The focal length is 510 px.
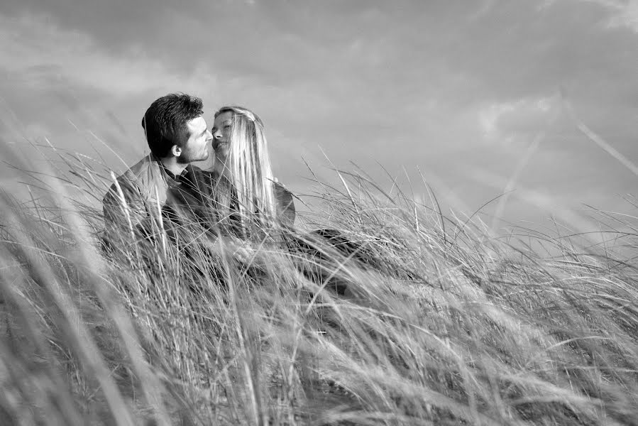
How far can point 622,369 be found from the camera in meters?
1.11

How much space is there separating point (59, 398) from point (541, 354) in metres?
1.04

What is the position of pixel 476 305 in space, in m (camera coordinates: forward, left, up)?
(1.25, -0.39, -0.23)

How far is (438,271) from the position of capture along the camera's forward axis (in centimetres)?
136

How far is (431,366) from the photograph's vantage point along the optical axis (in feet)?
3.61

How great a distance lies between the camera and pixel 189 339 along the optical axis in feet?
3.63

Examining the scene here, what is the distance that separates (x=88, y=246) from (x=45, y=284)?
20cm

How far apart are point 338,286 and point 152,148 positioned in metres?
1.24

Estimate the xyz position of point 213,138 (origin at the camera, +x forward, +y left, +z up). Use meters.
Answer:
(2.88, 0.60, 0.42)

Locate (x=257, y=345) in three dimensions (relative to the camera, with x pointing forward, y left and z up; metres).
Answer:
(1.08, 0.13, -0.28)

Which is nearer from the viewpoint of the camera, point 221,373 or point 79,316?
point 221,373

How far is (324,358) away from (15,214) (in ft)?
2.55

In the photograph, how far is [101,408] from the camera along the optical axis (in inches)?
43.8

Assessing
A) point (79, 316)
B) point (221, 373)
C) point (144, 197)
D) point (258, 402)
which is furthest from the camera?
point (144, 197)

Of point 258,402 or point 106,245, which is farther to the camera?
point 106,245

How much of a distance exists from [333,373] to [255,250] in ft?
1.72

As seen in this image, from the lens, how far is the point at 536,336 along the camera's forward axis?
1333 millimetres

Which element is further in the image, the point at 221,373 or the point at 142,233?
the point at 142,233

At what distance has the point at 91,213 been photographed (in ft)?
5.21

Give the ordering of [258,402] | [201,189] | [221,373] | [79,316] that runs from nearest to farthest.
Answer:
[258,402] → [221,373] → [79,316] → [201,189]

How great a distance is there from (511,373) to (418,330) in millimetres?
214

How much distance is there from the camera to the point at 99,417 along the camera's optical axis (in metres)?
1.06

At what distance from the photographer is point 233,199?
1801 millimetres
